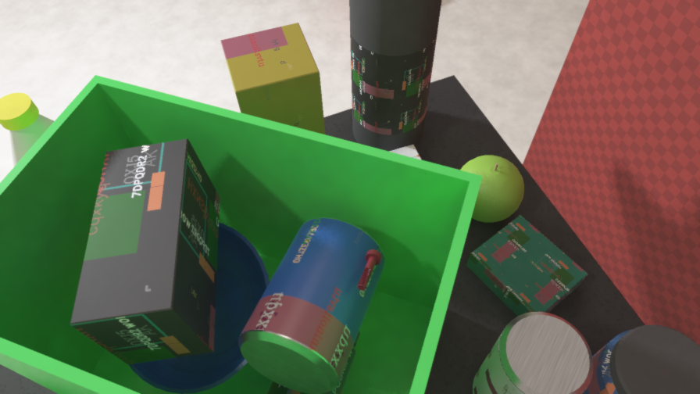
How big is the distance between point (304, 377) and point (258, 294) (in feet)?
0.32

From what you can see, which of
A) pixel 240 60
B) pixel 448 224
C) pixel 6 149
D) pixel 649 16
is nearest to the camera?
pixel 448 224

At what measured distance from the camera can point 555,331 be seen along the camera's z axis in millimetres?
384

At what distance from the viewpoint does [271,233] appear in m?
0.51

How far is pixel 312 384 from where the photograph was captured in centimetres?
35.7

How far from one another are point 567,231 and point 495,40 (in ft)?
4.36

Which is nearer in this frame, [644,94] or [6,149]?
[644,94]

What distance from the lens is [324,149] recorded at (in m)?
0.37

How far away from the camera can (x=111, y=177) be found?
1.201 ft

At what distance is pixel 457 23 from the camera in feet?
5.92

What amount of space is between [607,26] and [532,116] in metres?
0.88

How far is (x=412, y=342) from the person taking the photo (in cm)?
50.2

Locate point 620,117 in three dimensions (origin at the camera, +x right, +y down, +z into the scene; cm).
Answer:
(37.9, -11.1, 73.6)

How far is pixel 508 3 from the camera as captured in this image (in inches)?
73.11

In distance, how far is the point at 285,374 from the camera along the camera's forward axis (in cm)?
36.1

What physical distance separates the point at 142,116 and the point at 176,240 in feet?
0.45

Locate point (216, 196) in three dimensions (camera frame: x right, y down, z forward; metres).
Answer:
(-0.109, 0.000, 0.431)

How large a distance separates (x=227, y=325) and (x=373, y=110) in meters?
0.27

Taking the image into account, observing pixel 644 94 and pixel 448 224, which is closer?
pixel 448 224

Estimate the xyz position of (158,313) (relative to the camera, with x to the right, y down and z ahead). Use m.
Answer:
(-0.111, 0.067, 0.305)

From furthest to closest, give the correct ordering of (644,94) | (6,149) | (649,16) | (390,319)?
(6,149) → (644,94) → (649,16) → (390,319)

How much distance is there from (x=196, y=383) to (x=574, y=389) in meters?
0.28
